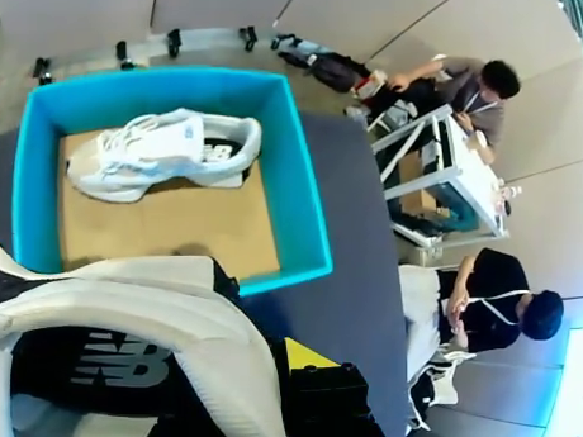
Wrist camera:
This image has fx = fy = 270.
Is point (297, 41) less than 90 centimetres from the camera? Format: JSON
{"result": false}
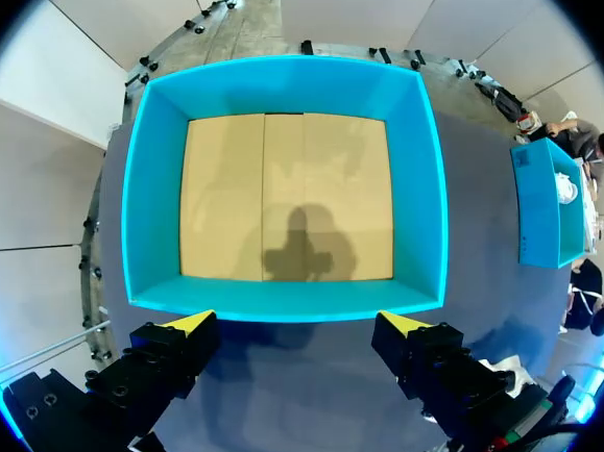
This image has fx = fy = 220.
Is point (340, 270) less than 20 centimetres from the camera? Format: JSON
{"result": false}
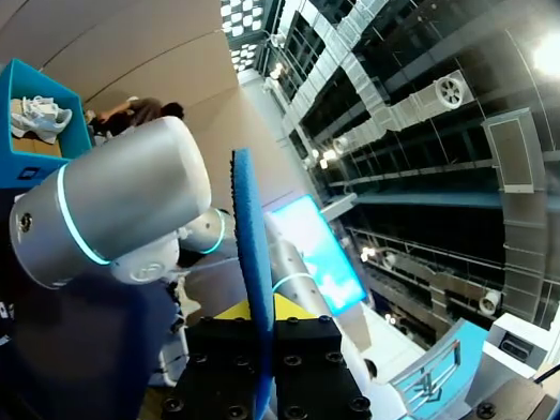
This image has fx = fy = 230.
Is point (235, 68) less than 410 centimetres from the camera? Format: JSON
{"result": true}
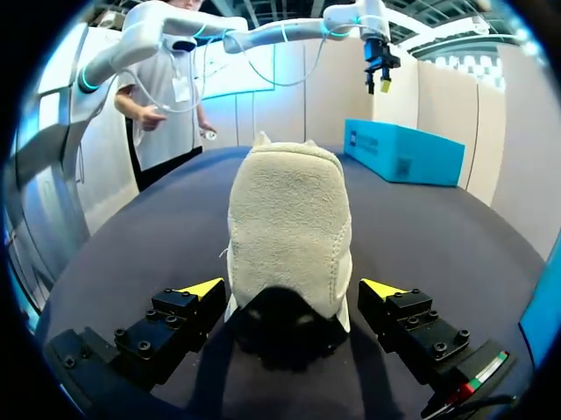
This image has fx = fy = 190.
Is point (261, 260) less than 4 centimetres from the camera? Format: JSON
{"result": false}
